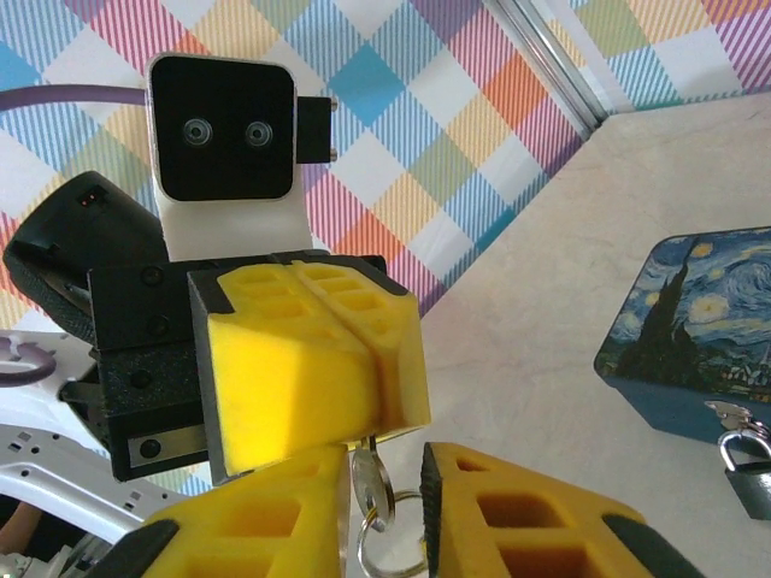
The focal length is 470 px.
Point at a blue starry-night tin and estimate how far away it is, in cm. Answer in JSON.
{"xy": [696, 337], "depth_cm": 28.6}
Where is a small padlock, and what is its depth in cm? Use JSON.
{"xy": [747, 471], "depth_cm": 26.1}
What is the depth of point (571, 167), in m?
0.712
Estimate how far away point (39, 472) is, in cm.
38.8
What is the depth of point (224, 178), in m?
0.150
